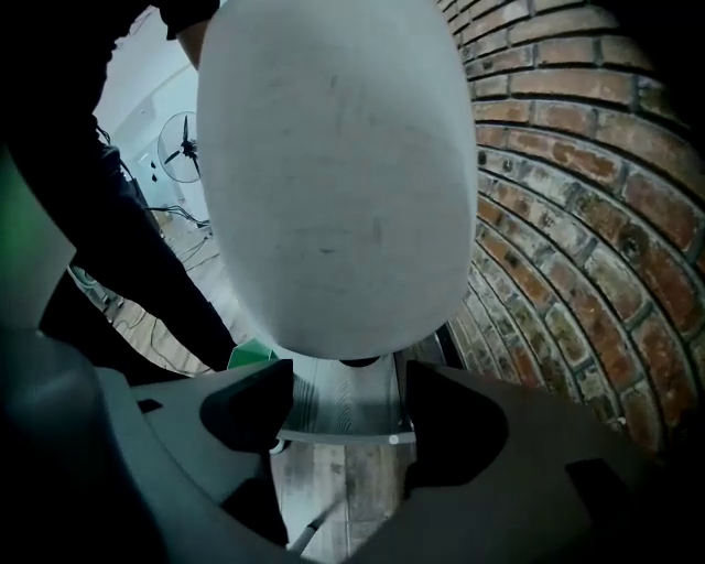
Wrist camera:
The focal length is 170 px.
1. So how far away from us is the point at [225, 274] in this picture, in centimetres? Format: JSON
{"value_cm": 109.2}
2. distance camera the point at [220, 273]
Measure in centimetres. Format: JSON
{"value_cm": 111.0}
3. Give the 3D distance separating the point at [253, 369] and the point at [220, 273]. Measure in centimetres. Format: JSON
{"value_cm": 142.2}
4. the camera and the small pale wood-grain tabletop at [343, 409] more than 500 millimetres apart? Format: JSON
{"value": false}
